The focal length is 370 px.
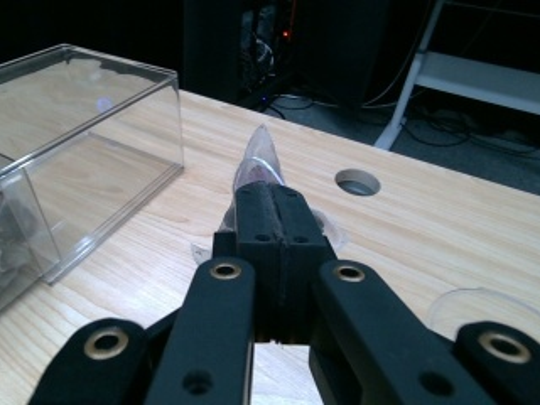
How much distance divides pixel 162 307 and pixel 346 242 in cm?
17.3

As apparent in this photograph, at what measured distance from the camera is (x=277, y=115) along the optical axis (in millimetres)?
1860

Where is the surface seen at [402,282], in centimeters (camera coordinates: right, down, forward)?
(10.9, 6.7, 31.7)

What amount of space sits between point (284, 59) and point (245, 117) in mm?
1545

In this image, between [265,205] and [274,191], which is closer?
[265,205]

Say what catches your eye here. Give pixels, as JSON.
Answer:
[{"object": "box", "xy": [32, 152]}, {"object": "small clear packet", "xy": [259, 161]}]

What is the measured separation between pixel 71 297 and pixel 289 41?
187.3cm

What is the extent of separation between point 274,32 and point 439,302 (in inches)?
69.90

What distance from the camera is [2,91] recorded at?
13.04 inches

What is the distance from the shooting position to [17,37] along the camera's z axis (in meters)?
1.20

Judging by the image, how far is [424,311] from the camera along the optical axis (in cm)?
29.7

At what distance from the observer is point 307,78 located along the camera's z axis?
6.281 ft

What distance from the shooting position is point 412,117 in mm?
1970

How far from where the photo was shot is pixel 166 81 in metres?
0.32

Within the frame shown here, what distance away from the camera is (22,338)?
0.24 meters

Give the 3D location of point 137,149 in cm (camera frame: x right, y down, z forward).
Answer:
(-11.8, -4.7, 31.8)

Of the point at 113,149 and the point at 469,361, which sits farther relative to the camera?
the point at 113,149

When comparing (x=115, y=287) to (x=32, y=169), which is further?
(x=115, y=287)
